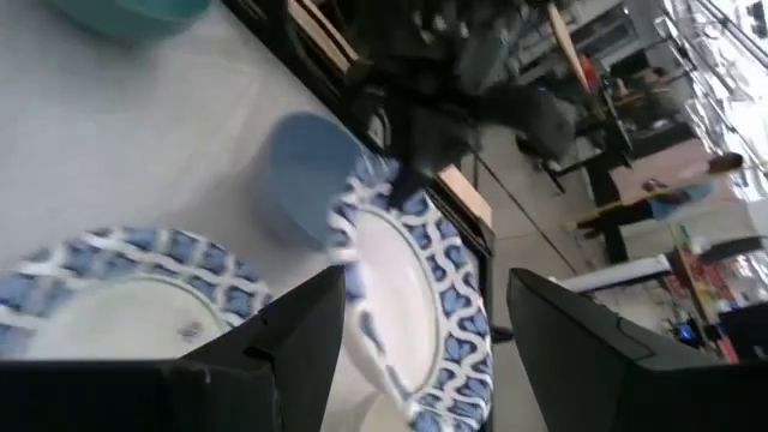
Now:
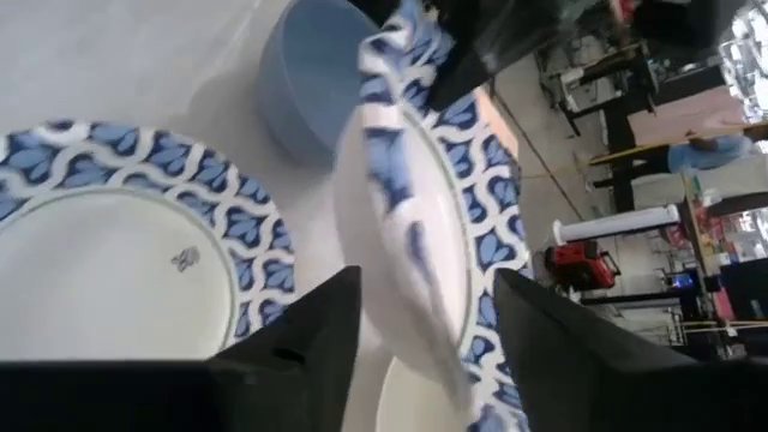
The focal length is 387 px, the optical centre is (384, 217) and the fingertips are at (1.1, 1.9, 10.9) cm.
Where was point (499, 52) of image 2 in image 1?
[434, 164]
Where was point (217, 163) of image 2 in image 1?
[218, 252]
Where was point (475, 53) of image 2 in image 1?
[415, 170]
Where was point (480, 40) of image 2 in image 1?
[416, 162]
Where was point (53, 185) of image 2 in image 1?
[97, 277]
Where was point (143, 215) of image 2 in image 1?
[160, 296]
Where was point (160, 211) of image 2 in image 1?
[173, 292]
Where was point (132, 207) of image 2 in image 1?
[152, 290]
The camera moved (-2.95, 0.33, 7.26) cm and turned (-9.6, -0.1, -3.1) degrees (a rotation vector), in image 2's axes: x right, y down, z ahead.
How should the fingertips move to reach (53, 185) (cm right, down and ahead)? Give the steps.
In image 1: (97, 277)
Lens distortion: small
With the camera's turn undone = (97, 277) rotated by (9.6, 0.1, 3.1) degrees = (99, 196)
Parallax in x = 99 - 53 = 46 px
Pixels from centre = 99 - 384 = -285 px
Depth = (focal length * move right - pixels from centre * move ahead) / parallax = (387 * (-2.95) - (-285) * 7.26) / 46 = (-1141.65 - (-2069.1)) / 46 = 927.45 / 46 = 20.2 cm
Right of the camera ≈ -17.6 cm
Down from the camera ≈ -1.7 cm
From the fingertips = (right, down, depth) - fingertips = (-17.6, -1.7, 20.2) - (1.1, 1.9, 10.9) = (-18.7, -3.6, 9.3) cm
Between the fingers? no
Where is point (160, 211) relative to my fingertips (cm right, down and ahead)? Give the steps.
In image 1: (173, 292)
Lens distortion: small
With the camera's turn undone = (173, 292) rotated by (9.6, 0.1, 3.1) degrees = (175, 215)
Parallax in x = 175 - 160 = 15 px
Pixels from centre = 175 - 384 = -209 px
Depth = (focal length * move right - pixels from centre * move ahead) / parallax = (387 * (-2.95) - (-209) * 7.26) / 15 = (-1141.65 - (-1517.34)) / 15 = 375.69 / 15 = 25.0 cm
Right of the camera ≈ -14.6 cm
Down from the camera ≈ -0.4 cm
From the fingertips = (right, down, depth) - fingertips = (-14.6, -0.4, 25.0) - (1.1, 1.9, 10.9) = (-15.7, -2.3, 14.1) cm
Between the fingers? no
